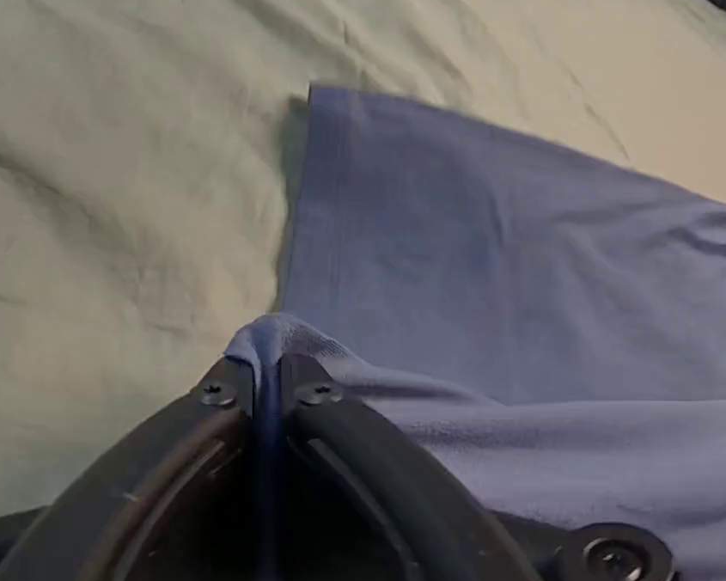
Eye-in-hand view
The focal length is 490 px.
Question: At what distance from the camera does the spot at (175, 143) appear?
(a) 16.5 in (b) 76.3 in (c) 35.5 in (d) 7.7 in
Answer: d

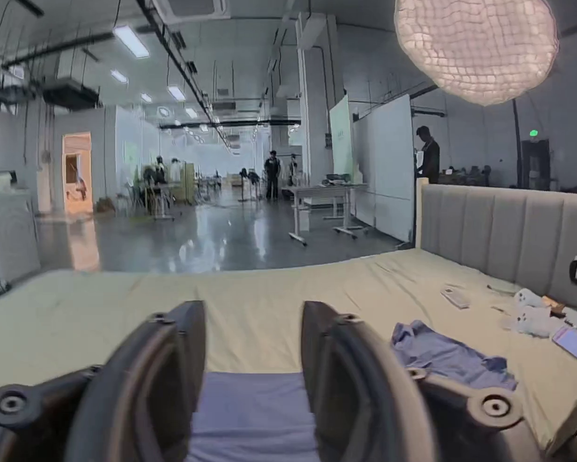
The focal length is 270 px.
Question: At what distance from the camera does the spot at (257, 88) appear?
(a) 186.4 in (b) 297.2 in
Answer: b

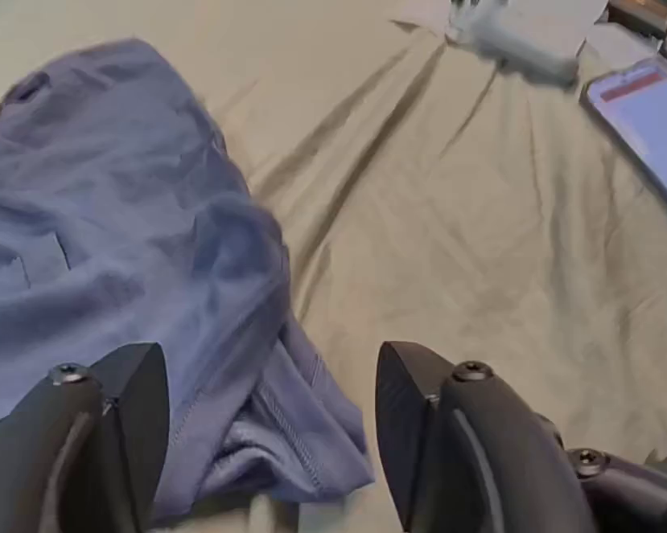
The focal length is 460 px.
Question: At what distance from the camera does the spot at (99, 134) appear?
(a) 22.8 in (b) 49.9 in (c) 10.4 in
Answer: c

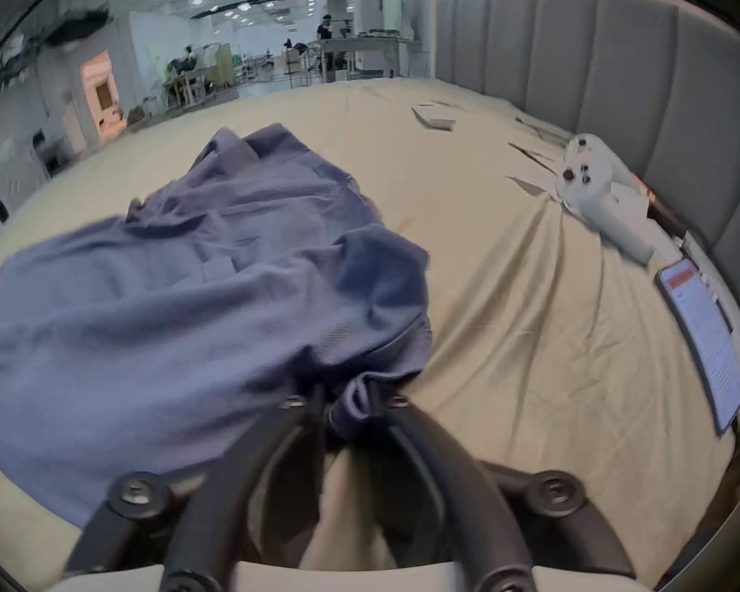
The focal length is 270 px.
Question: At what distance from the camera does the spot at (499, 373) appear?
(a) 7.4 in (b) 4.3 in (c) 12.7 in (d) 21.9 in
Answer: b

